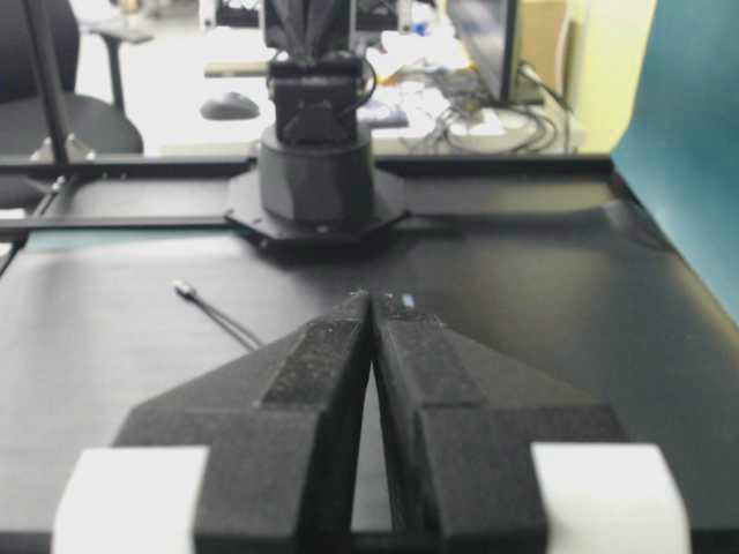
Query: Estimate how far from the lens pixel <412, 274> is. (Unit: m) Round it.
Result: Around 0.59 metres
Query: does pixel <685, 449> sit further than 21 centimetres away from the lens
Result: Yes
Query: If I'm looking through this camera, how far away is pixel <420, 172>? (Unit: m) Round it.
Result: Around 0.77 metres
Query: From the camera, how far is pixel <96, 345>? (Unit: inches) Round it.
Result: Around 20 inches
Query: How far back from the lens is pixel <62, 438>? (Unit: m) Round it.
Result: Around 0.43 metres
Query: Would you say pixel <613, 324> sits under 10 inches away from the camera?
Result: No
